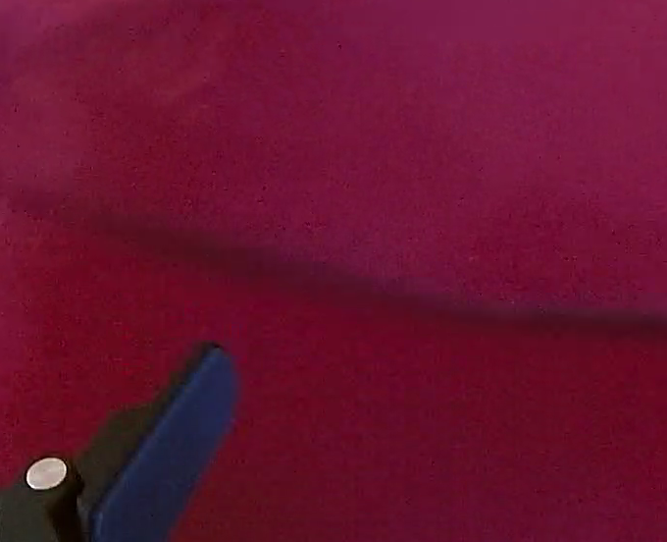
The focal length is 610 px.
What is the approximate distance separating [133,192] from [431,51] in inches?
4.67

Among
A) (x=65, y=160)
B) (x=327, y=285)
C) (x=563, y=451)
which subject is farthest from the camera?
(x=65, y=160)

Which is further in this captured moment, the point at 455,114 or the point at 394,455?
the point at 455,114

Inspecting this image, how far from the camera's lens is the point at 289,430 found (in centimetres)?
16.0

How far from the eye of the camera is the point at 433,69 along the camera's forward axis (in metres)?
0.206

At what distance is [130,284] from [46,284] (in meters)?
0.036

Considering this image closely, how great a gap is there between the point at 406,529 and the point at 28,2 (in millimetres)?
314

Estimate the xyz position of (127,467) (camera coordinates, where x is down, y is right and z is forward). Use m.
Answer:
(0.029, -0.031, 0.083)

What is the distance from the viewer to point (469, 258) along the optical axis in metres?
0.172

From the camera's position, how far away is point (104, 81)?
9.27 inches

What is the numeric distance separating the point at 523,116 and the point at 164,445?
15.5 centimetres

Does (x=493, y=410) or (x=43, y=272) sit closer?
(x=493, y=410)

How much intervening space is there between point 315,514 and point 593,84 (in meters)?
0.165

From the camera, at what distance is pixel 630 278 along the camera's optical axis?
158 mm

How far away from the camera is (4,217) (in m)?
0.217

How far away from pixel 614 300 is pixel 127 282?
149mm

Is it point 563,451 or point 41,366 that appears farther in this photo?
point 41,366

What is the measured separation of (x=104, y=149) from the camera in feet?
0.712

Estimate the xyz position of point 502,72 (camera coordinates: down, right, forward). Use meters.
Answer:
(-0.070, 0.059, 0.201)

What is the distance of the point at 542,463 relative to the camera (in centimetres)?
14.3

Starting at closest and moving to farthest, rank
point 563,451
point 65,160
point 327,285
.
point 563,451
point 327,285
point 65,160

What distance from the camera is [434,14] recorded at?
0.718ft

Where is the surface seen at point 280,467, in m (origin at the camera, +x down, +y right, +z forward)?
(0.052, -0.016, 0.155)
